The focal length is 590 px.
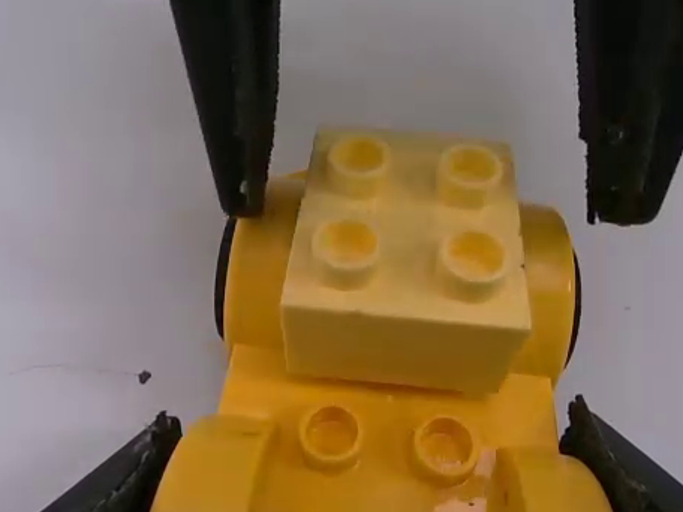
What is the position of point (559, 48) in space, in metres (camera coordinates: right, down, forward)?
(0.072, -0.068, 0.188)

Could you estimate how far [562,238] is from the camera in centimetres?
9.8

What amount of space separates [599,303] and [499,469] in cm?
5.9

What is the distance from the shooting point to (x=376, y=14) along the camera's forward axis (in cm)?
19.2

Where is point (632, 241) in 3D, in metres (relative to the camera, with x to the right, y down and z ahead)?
(0.070, -0.003, 0.139)

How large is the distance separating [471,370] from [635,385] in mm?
51

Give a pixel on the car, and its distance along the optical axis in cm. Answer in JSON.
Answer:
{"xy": [426, 449], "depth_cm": 8.7}

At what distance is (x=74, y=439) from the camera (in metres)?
0.103

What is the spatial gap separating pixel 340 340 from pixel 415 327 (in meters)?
0.011

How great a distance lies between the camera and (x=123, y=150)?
0.146 metres

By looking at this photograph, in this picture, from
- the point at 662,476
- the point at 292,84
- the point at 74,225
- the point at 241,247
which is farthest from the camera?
the point at 292,84

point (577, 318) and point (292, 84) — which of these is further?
point (292, 84)

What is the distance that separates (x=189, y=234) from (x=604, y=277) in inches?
3.72

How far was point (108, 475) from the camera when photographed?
7.4 cm

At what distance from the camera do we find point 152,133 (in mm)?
150

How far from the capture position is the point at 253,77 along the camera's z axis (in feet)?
0.264

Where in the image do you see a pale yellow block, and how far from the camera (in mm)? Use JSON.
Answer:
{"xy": [406, 280], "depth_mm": 80}

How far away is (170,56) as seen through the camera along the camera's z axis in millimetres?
170

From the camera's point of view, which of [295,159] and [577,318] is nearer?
[577,318]
